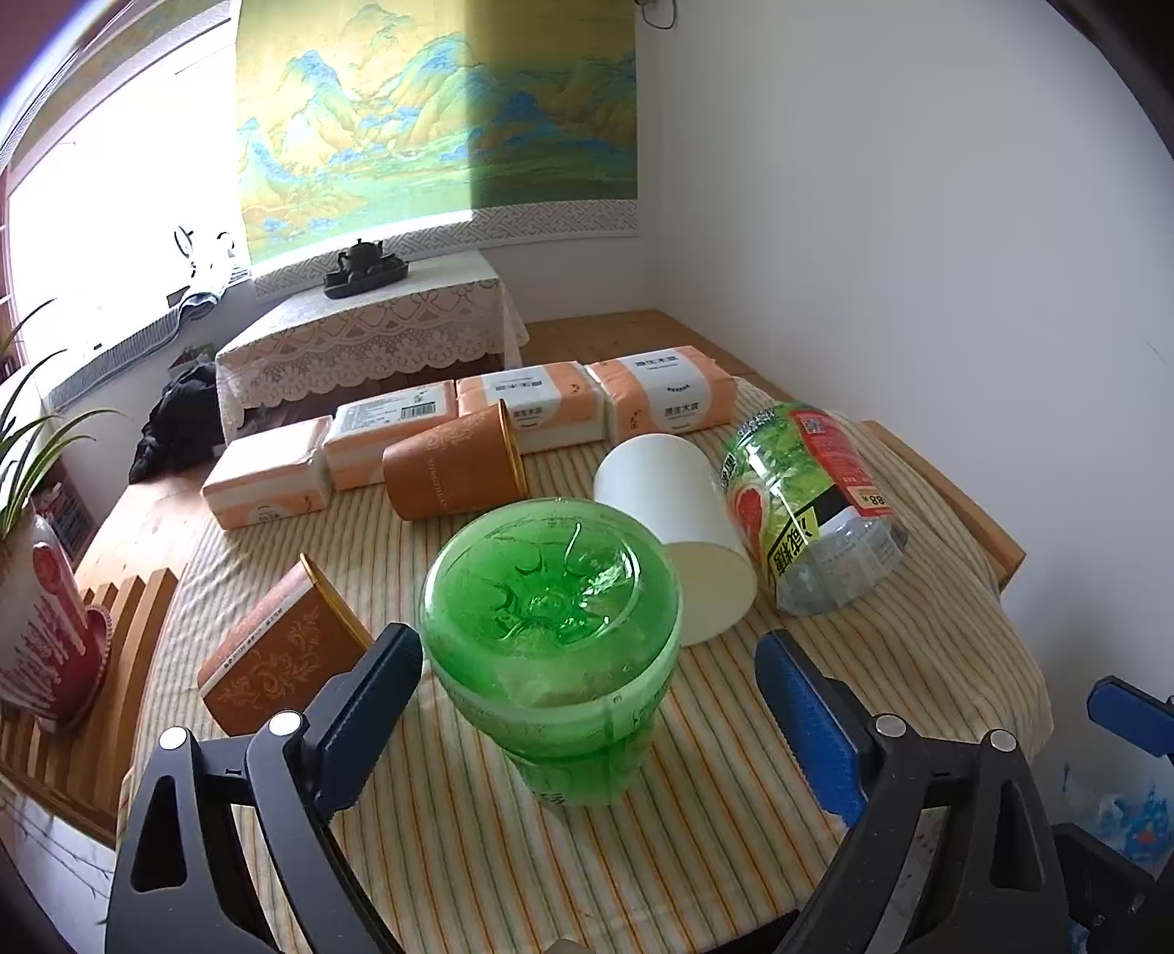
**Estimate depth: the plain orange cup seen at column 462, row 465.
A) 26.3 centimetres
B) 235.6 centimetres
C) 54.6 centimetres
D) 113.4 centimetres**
A

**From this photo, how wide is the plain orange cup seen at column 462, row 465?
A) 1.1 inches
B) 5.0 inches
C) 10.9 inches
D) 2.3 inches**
D

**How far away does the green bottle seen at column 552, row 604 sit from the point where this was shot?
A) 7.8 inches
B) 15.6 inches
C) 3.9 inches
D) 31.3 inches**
C

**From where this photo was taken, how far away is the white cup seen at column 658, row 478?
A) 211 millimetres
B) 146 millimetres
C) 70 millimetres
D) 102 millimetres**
A

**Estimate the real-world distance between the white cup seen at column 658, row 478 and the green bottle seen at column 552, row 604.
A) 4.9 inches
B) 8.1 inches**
A

